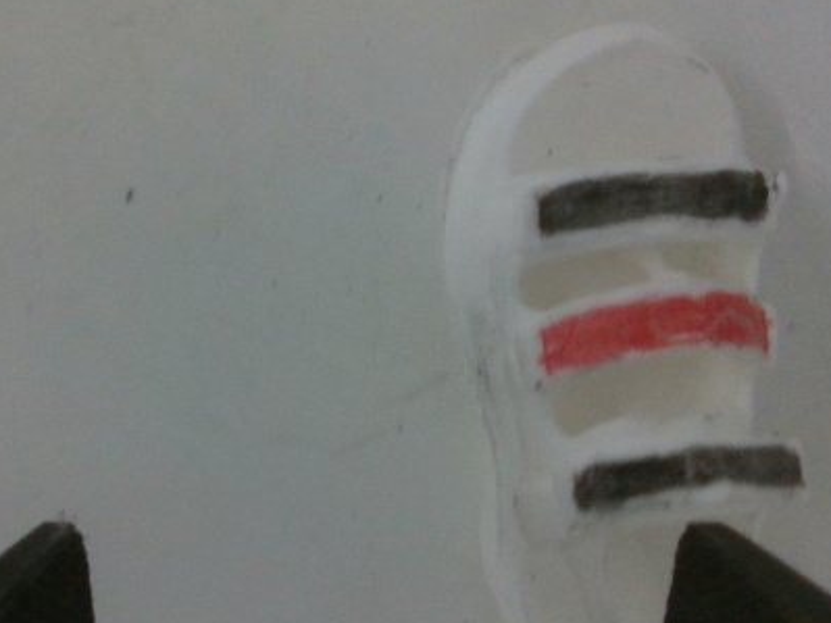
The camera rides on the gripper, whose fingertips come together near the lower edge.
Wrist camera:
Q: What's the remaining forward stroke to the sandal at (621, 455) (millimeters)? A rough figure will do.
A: 53 mm.
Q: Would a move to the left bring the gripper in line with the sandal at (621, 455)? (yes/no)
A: No.
